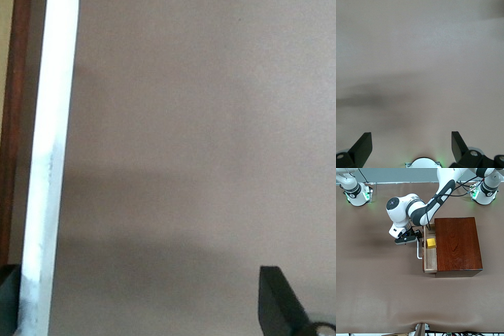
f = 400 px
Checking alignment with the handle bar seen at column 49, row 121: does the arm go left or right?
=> left
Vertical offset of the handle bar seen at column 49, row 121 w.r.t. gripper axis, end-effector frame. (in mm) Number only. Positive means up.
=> 70
